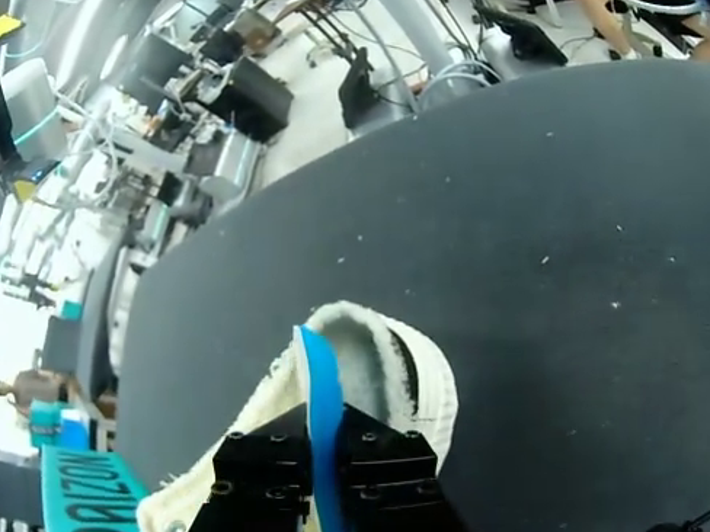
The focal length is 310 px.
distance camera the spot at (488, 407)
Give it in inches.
around 4.6 inches
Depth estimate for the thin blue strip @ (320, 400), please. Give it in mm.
around 96 millimeters
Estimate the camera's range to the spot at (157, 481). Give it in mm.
around 245 millimeters
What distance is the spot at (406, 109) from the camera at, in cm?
around 86.9 centimeters
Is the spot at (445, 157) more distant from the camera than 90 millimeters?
yep
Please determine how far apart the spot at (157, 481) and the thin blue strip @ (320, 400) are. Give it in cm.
around 34.2 centimeters
